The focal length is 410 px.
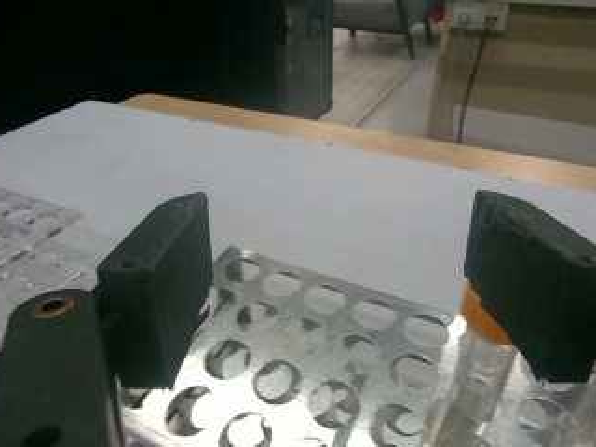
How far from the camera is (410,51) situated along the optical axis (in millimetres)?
3335

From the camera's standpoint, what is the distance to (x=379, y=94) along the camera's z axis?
2645mm

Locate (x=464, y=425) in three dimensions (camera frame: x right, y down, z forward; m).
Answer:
(0.058, 0.070, 0.137)

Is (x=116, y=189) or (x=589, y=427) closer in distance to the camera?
(x=589, y=427)

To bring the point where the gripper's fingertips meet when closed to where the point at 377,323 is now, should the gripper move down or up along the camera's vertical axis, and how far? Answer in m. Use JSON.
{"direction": "down", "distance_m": 0.037}

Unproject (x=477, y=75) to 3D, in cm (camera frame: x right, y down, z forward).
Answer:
(63.9, -52.7, 141.4)

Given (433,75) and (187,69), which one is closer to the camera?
(187,69)

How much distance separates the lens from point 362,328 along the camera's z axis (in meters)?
0.172

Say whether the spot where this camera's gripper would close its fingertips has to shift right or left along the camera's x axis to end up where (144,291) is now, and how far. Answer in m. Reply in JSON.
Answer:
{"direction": "left", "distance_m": 0.039}

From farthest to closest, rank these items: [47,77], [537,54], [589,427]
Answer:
[537,54] > [47,77] > [589,427]

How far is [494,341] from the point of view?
0.096 metres

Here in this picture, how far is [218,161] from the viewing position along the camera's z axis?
0.456 metres

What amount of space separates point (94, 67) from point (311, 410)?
50.21 inches

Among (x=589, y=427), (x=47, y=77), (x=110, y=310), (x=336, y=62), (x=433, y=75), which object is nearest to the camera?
(x=110, y=310)

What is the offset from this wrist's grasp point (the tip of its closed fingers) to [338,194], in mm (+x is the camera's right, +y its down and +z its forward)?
(27, -35, 282)

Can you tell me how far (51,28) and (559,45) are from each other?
1464 millimetres

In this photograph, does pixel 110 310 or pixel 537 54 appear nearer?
pixel 110 310

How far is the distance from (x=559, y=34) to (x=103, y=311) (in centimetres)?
157.0

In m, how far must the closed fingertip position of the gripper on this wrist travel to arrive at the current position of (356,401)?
0.068

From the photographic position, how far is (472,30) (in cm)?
135.0

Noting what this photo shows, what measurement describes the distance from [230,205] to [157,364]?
314 mm

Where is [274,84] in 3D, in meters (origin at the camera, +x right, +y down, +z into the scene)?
(-0.091, -0.550, 1.609)

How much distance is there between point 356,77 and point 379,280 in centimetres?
290.3

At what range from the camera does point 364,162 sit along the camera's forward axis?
44.2 centimetres

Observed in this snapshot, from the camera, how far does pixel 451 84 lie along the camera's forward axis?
1476mm

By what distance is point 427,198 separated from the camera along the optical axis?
1.256 ft

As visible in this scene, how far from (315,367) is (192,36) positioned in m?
1.439
